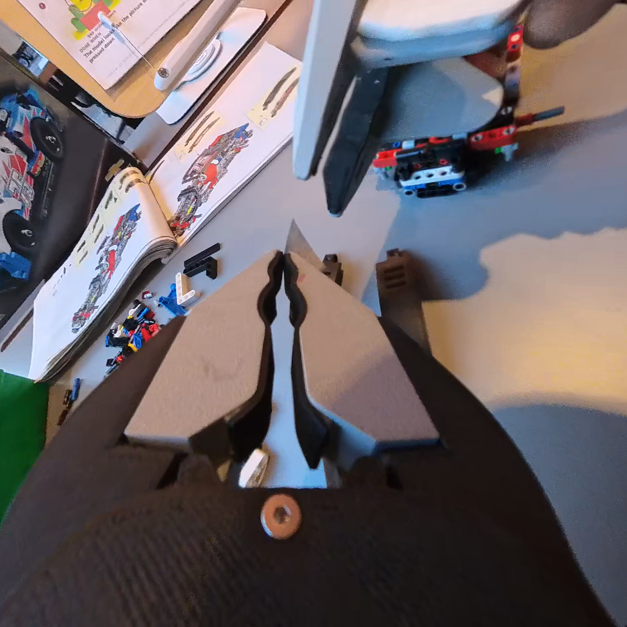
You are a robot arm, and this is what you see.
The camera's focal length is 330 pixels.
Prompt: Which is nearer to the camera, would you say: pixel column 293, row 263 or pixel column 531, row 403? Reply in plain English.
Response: The nearer to the camera, of pixel column 293, row 263 and pixel column 531, row 403, is pixel column 293, row 263.

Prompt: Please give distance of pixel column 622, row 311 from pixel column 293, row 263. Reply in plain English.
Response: The estimated distance from pixel column 293, row 263 to pixel column 622, row 311 is 16 centimeters.

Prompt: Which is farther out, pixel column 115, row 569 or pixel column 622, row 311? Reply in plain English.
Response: Comparing pixel column 622, row 311 and pixel column 115, row 569, the more distant object is pixel column 622, row 311.

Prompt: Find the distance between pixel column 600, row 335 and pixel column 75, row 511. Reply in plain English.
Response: Pixel column 75, row 511 lies at a distance from pixel column 600, row 335 of about 21 centimeters.

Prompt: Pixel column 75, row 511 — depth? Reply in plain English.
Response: Relative to the camera, pixel column 75, row 511 sits at a depth of 5 centimeters.

